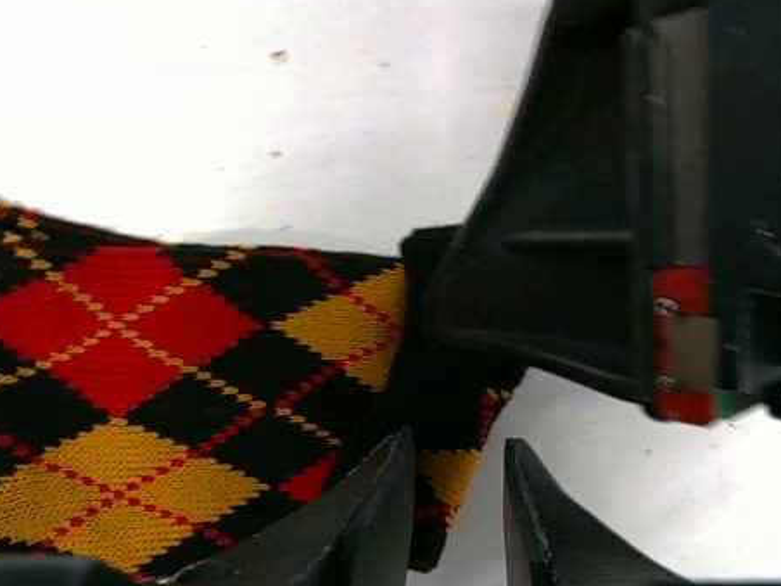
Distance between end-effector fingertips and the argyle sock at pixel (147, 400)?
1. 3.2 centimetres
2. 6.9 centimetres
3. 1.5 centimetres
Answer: 2
